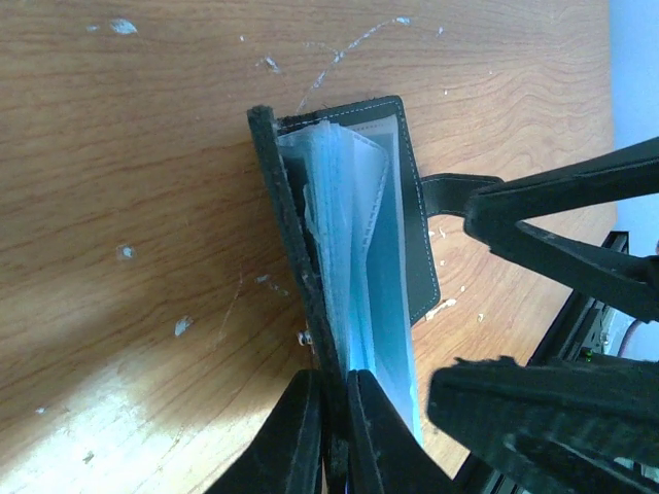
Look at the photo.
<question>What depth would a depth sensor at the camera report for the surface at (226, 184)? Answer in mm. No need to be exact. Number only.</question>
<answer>129</answer>
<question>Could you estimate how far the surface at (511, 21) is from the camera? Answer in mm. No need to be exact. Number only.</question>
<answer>283</answer>
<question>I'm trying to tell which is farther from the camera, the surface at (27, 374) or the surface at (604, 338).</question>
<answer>surface at (604, 338)</answer>
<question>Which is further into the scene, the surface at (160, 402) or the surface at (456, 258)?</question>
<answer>surface at (456, 258)</answer>
